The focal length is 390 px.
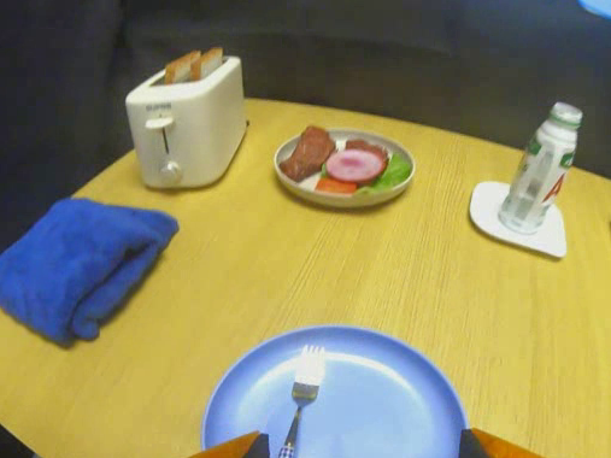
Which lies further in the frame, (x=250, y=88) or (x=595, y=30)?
(x=250, y=88)

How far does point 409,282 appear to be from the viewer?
0.394m

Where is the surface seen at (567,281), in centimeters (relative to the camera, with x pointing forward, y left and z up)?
(39.2, -30.8, -6.3)

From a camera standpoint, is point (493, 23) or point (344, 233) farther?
point (493, 23)

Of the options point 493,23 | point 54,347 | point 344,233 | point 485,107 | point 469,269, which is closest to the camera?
point 54,347

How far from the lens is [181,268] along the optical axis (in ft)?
1.370

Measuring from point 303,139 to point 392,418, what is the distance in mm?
470

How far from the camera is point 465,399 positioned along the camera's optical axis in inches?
10.94

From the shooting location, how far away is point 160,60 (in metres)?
0.837

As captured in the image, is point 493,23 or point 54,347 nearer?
point 54,347

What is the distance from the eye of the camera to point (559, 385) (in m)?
0.279

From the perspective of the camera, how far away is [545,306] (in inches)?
14.16

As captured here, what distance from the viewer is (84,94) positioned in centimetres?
88.2

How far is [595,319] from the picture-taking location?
0.340m

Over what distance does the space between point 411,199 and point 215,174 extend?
0.274 m

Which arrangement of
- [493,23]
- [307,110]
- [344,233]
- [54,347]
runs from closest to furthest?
[54,347] → [344,233] → [493,23] → [307,110]

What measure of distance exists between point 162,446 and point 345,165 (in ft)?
1.462

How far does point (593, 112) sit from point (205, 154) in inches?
25.37

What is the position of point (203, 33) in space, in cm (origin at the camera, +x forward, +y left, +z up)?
(74.9, 24.1, 49.7)

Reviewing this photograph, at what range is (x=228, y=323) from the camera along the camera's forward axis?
353mm

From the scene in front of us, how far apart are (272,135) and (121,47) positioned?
586 mm

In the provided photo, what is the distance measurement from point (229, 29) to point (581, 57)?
66.7 centimetres

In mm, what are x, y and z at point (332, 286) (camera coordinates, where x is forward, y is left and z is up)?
(391, -26, -65)
